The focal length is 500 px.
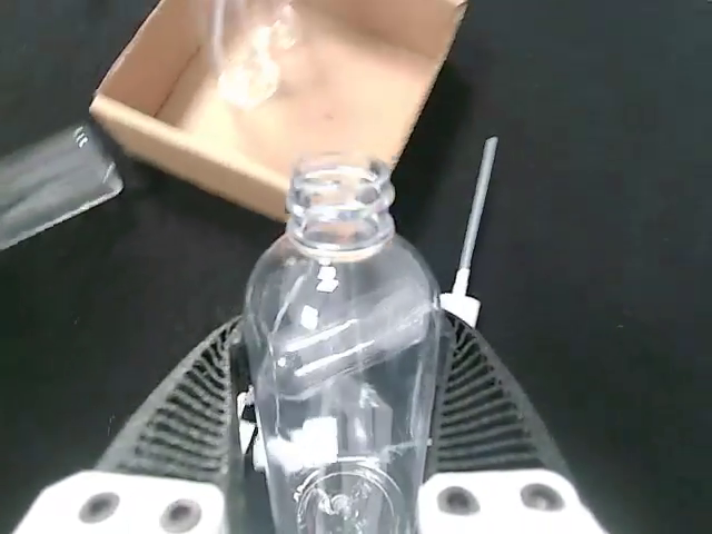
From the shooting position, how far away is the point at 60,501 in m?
0.074

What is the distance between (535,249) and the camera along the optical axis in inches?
12.08

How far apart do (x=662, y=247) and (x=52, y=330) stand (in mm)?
362

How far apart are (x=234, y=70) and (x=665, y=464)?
1.148 feet

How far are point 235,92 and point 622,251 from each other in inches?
10.43

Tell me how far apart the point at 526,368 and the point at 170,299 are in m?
0.207

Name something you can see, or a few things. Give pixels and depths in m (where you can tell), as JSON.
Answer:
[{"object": "cardboard box", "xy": [177, 144], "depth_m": 0.267}, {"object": "uncapped bottle", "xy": [339, 334]}]

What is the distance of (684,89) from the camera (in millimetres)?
342

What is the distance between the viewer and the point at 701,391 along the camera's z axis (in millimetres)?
283

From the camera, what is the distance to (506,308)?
0.296m

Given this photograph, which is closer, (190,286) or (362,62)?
(190,286)

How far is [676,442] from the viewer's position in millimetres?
275

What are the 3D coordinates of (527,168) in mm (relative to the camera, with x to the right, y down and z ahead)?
(113, -58, 323)

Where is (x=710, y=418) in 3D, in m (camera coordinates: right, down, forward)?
(0.199, 0.088, 0.279)

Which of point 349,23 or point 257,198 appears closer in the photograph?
point 257,198

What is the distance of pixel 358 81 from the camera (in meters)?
0.342

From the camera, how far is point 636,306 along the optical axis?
0.298m
